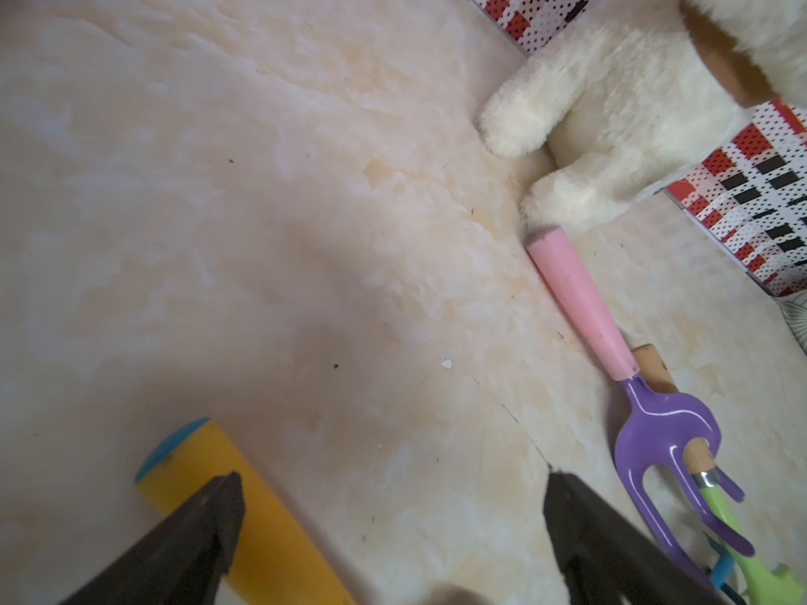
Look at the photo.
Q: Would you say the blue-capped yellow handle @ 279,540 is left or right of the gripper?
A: left
